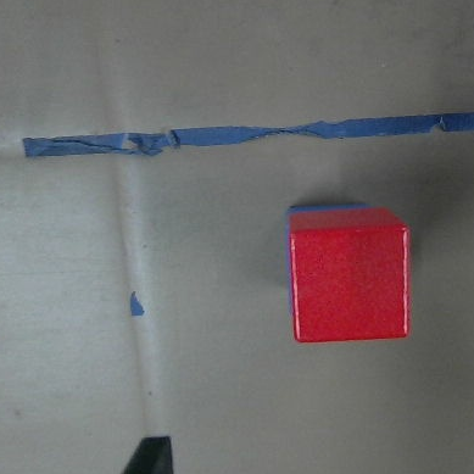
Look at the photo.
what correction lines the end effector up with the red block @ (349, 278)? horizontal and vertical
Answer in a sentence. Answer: Jog 1.0 cm to the right and 3.1 cm up.
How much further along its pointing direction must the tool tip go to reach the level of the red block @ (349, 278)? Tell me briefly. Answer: Approx. 9.8 cm.
